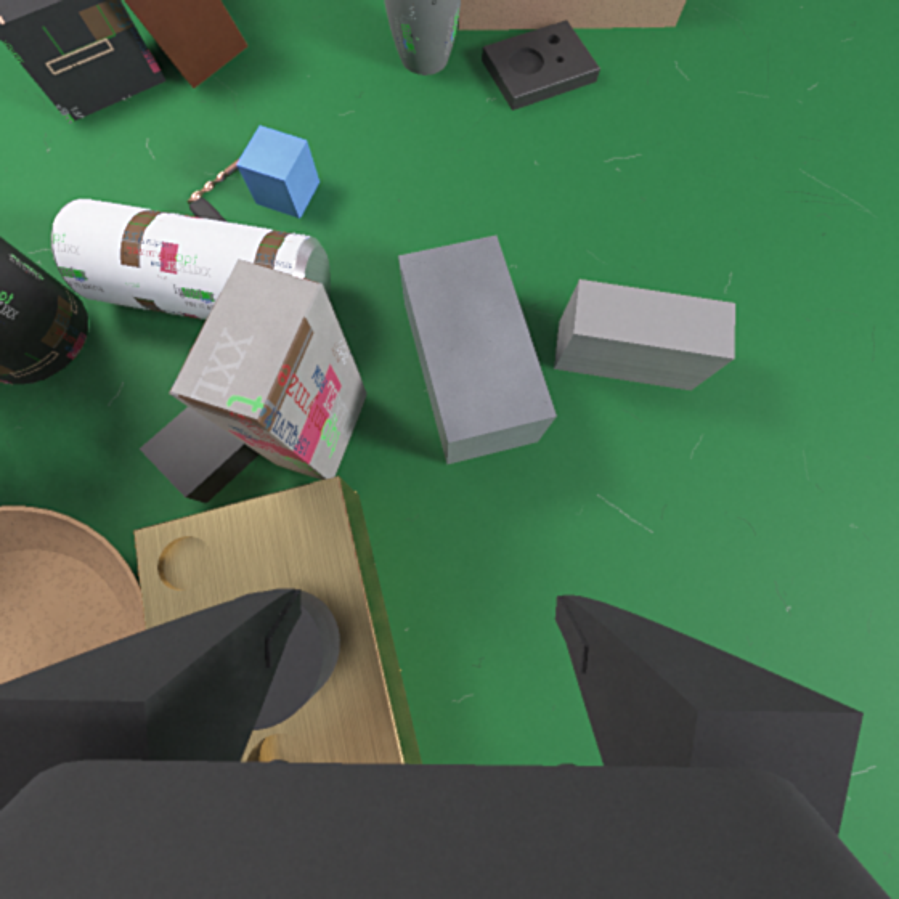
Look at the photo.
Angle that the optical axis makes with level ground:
75°
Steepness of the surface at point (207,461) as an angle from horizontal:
1°
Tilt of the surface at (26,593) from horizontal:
0°
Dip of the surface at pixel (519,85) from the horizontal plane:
1°
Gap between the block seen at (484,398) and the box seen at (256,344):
3.5 cm
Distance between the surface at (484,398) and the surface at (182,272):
16.7 cm
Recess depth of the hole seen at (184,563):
0.4 cm
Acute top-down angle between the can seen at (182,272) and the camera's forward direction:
84°
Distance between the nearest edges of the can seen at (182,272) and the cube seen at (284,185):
3.8 cm
